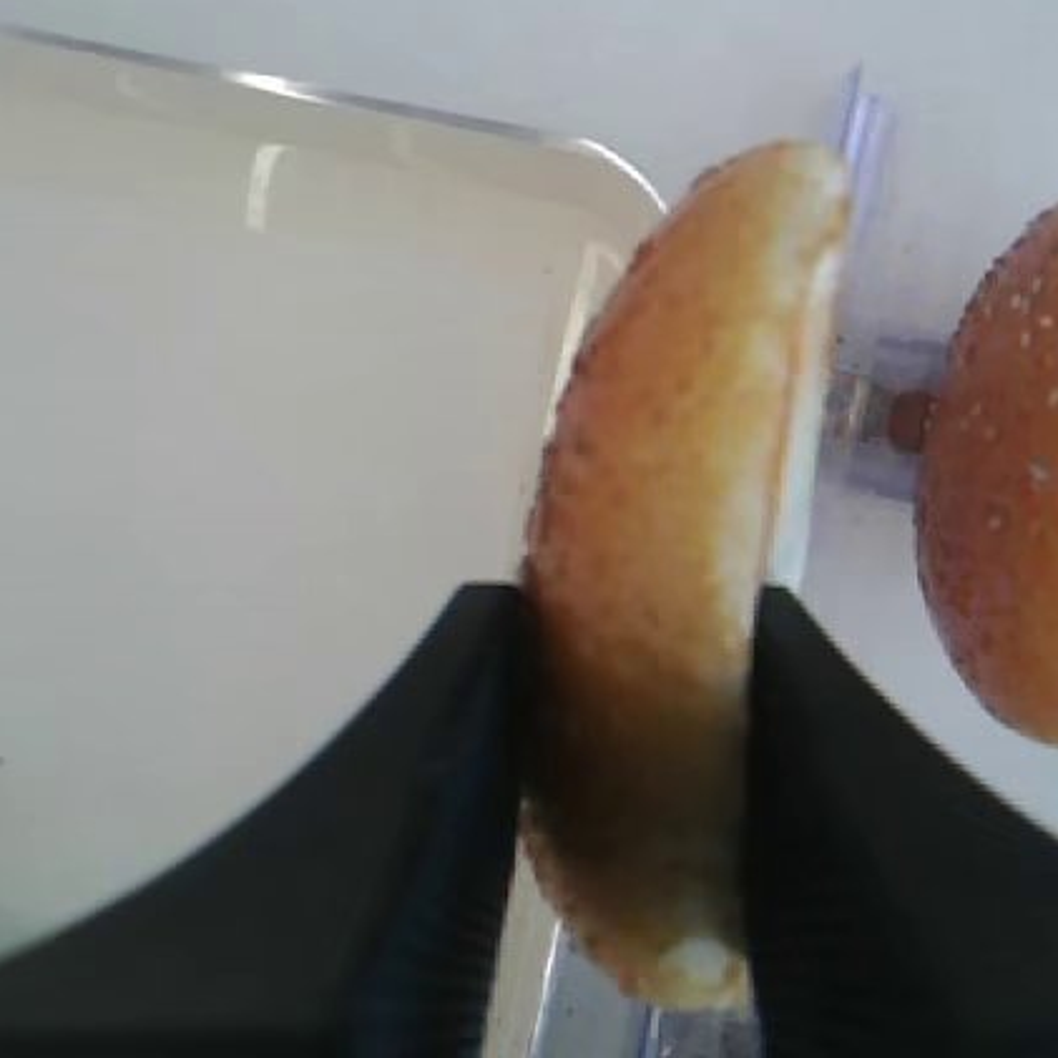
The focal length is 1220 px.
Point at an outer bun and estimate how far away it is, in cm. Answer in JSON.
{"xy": [677, 453], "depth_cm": 10.2}
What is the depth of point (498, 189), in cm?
25.6
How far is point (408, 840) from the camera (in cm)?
7.4
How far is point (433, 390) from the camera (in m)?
0.261
